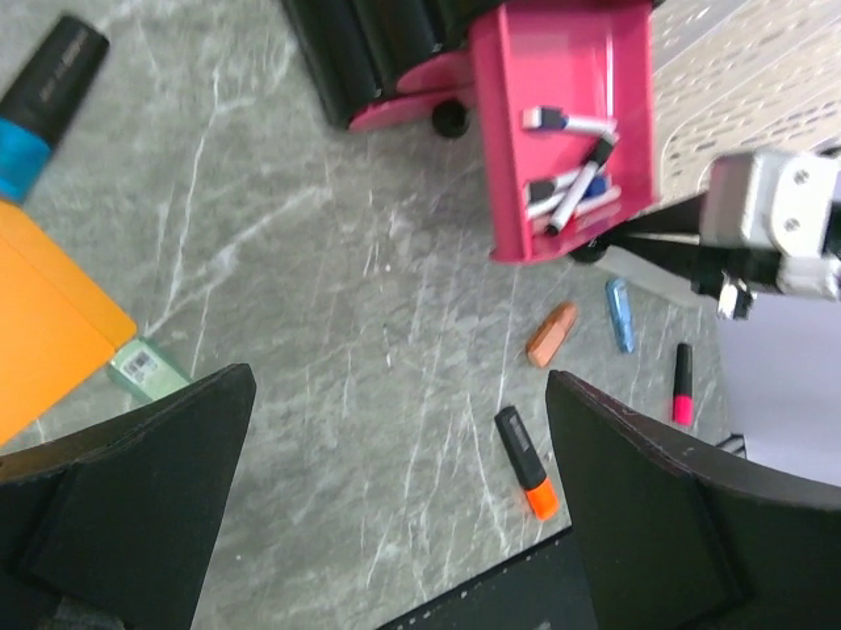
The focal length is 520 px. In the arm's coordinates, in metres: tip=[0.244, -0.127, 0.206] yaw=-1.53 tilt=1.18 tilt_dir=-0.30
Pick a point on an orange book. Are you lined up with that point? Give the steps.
Orange book: pixel (62, 328)
Going straight down, the gripper lands at: (199, 393)
Gap right in the image ≈ -0.070 m
Gap up in the image ≈ 0.030 m
Image right, in the arm's axes = (cos(yaw), sin(yaw)) = (cos(-1.53), sin(-1.53)) = (0.041, -0.999)
Image up, in the arm's axes = (-sin(yaw), cos(yaw)) = (0.999, 0.041)
Move = gap right × image right + gap up × image up = -0.070 × (0.041, -0.999) + 0.030 × (0.999, 0.041) = (0.027, 0.071) m
New position = tip + move = (0.244, -0.127) + (0.027, 0.071) = (0.271, -0.056) m
Distance to move = √(0.027² + 0.071²) = 0.076 m
Lined up (within 0.02 m)? 0.076 ≥ 0.02, so no
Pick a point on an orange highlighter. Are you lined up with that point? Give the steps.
Orange highlighter: pixel (532, 478)
Going straight down, the gripper lands at: (199, 393)
Gap right in the image ≈ 0.283 m
Gap up in the image ≈ -0.066 m
Image right, in the arm's axes = (cos(yaw), sin(yaw)) = (cos(-1.53), sin(-1.53)) = (0.041, -0.999)
Image up, in the arm's axes = (-sin(yaw), cos(yaw)) = (0.999, 0.041)
Move = gap right × image right + gap up × image up = 0.283 × (0.041, -0.999) + (-0.066) × (0.999, 0.041) = (-0.054, -0.285) m
New position = tip + move = (0.244, -0.127) + (-0.054, -0.285) = (0.190, -0.412) m
Distance to move = √((-0.054)² + (-0.285)²) = 0.290 m
Lined up (within 0.02 m)? 0.290 ≥ 0.02, so no
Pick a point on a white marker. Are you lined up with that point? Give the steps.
White marker: pixel (606, 143)
Going straight down, the gripper lands at: (199, 393)
Gap right in the image ≈ 0.225 m
Gap up in the image ≈ 0.180 m
Image right, in the arm's axes = (cos(yaw), sin(yaw)) = (cos(-1.53), sin(-1.53)) = (0.041, -0.999)
Image up, in the arm's axes = (-sin(yaw), cos(yaw)) = (0.999, 0.041)
Move = gap right × image right + gap up × image up = 0.225 × (0.041, -0.999) + 0.180 × (0.999, 0.041) = (0.189, -0.217) m
New position = tip + move = (0.244, -0.127) + (0.189, -0.217) = (0.433, -0.344) m
Distance to move = √(0.189² + (-0.217)²) = 0.288 m
Lined up (within 0.02 m)? 0.288 ≥ 0.02, so no
